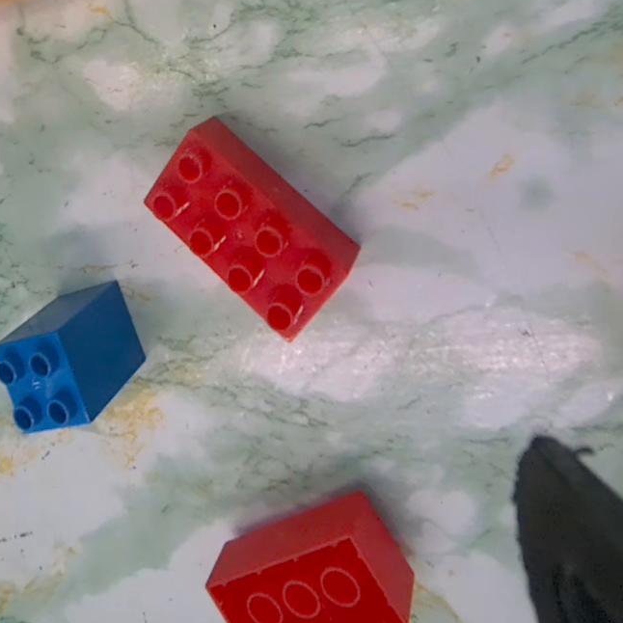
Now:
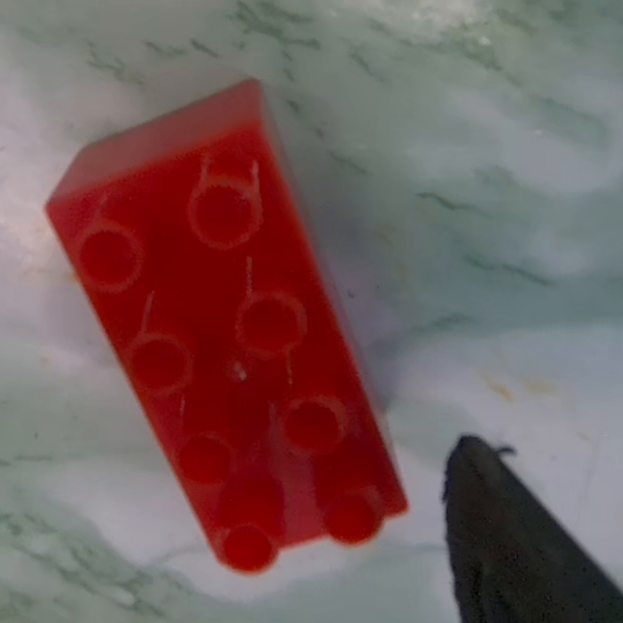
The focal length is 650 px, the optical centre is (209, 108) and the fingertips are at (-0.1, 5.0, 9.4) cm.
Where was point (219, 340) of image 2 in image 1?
[217, 223]
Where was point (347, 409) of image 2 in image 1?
[278, 230]
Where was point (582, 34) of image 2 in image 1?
[323, 19]
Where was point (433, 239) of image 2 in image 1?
[324, 144]
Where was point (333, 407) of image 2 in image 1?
[270, 230]
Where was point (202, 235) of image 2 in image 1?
[185, 180]
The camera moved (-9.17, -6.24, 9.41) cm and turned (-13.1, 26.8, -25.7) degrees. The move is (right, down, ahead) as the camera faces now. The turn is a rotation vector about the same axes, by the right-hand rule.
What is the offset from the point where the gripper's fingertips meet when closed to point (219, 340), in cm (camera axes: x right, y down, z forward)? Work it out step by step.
Match in image 1: (217, 223)
Lens distortion: small
With the camera's turn undone = (217, 223) rotated by (13.1, -26.8, 25.7) degrees = (-121, -2)
Shift in y = -2 - 340 = -342 px
Pixels from centre = -2 - 108 = -110 px
Depth = (focal length × move down - pixels from centre × move ahead) / shift = (650 × (-6.24) - (-110) × 9.41) / (-342) = (-4056 - (-1035.1)) / (-342) = -3020.9 / (-342) = 8.8 cm
Right of the camera ≈ 0.1 cm
Down from the camera ≈ 3.0 cm
Offset = (right, down, depth) - fingertips = (0.1, 3.0, 8.8) - (-0.1, 5.0, 9.4) = (0.2, -2.0, -0.6) cm
Between the fingers? no
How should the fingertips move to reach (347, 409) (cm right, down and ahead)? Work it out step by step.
Match in image 1: (278, 230)
Lens distortion: small
With the camera's turn undone = (278, 230) rotated by (13.1, -26.8, 25.7) degrees = (-57, 33)
Shift in x = -57 - 347 = -404 px
Pixels from centre = -57 - 209 = -266 px
Depth = (focal length × move right - pixels from centre × move ahead) / shift = (650 × (-9.17) - (-266) × 9.41) / (-404) = (-5960.5 - (-2503.06)) / (-404) = -3457.44 / (-404) = 8.6 cm
Right of the camera ≈ 1.8 cm
Down from the camera ≈ 3.7 cm
Offset = (right, down, depth) - fingertips = (1.8, 3.7, 8.6) - (-0.1, 5.0, 9.4) = (1.9, -1.3, -0.8) cm
Between the fingers? maybe
